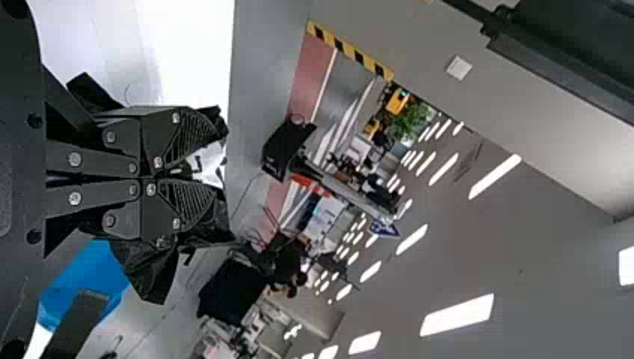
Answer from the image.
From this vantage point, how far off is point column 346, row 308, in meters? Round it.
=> The depth is 7.07 m.
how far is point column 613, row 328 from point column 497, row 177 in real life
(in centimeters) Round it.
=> Looks like 305 cm.
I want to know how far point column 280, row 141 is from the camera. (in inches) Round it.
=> Maybe 131 in.
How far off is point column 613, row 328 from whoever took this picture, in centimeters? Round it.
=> About 185 cm.
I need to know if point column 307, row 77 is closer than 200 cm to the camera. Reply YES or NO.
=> NO
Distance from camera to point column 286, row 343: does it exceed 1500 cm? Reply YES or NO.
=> NO
